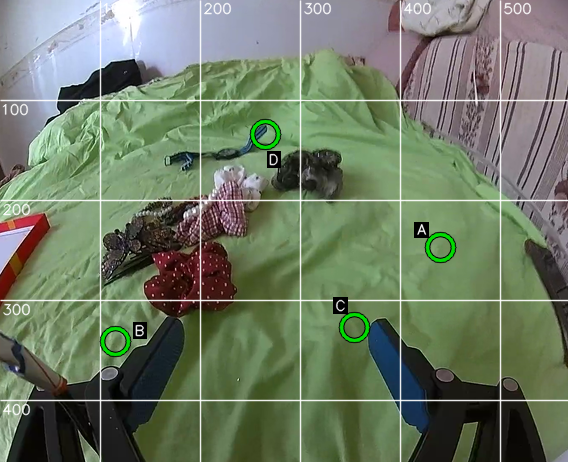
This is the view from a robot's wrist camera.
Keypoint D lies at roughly 0.53 meters from the camera.
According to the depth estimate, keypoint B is 0.17 meters from the camera.
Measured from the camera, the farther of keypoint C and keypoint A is keypoint A.
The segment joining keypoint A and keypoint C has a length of 0.15 meters.
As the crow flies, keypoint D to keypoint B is 0.47 meters.
